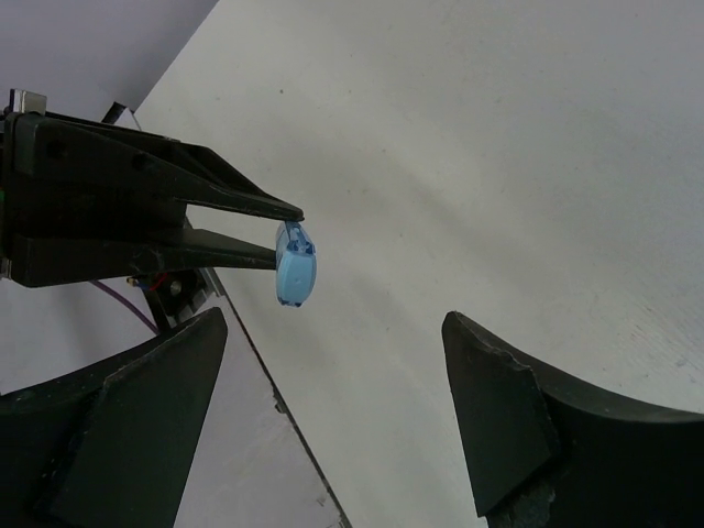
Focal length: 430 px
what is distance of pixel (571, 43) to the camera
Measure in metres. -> 0.370 m
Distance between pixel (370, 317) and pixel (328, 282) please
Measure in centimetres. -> 6.2 cm
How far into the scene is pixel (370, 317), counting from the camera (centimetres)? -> 41.3 cm
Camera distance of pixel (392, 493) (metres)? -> 0.367 m
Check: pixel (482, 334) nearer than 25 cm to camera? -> Yes
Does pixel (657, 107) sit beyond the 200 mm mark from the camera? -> Yes
